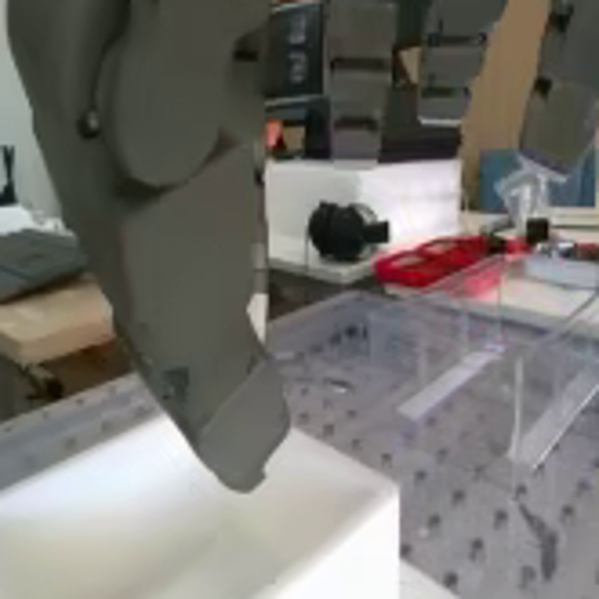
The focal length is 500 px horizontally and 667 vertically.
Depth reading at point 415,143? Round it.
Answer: 128 cm
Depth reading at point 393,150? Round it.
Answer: 124 cm
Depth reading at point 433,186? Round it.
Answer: 132 cm
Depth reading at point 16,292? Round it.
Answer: 97 cm
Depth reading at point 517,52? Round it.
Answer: 261 cm
